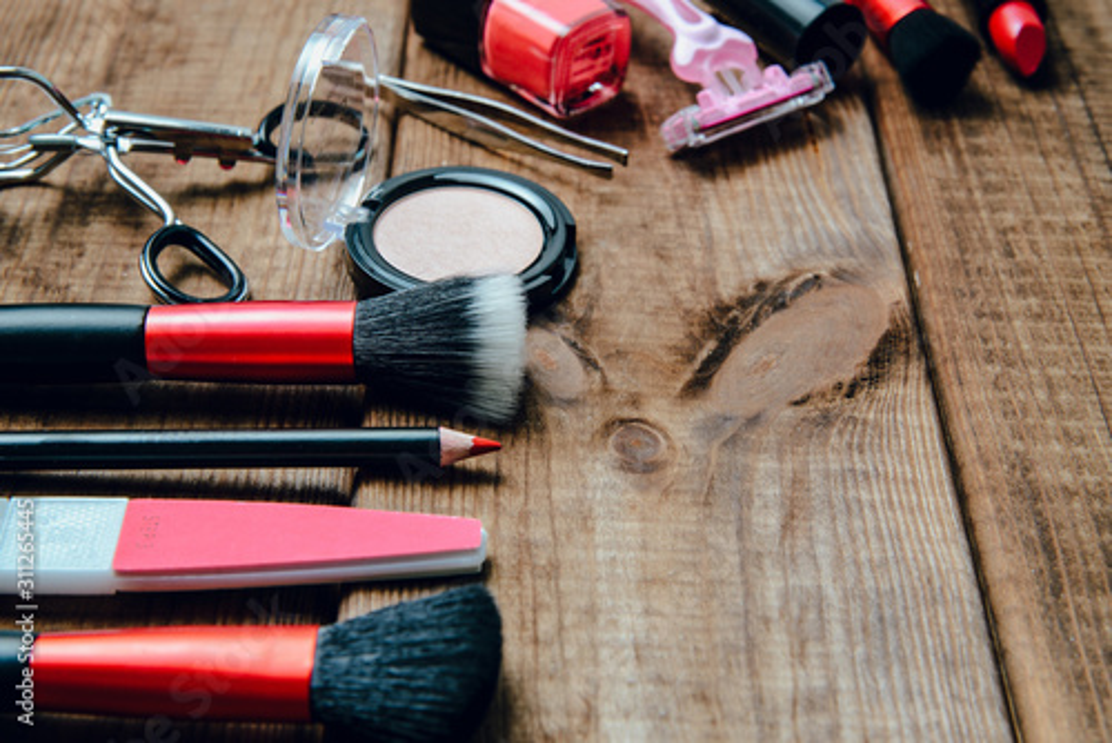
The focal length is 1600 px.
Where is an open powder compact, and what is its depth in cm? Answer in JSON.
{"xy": [410, 201], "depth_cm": 33.3}
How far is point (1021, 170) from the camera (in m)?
0.350
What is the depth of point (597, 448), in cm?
29.5
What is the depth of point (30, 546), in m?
0.268
